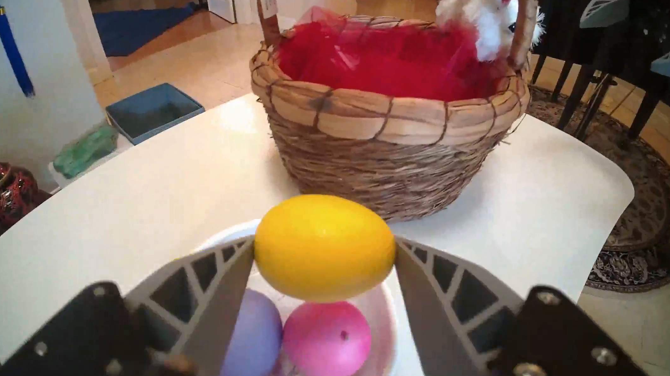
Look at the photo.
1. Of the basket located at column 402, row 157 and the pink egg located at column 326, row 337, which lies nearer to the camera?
the pink egg
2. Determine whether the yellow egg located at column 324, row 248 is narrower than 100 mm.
yes
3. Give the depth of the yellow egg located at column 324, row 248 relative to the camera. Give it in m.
roughly 0.10 m
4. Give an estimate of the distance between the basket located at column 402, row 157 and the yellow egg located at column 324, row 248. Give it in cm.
roughly 12 cm
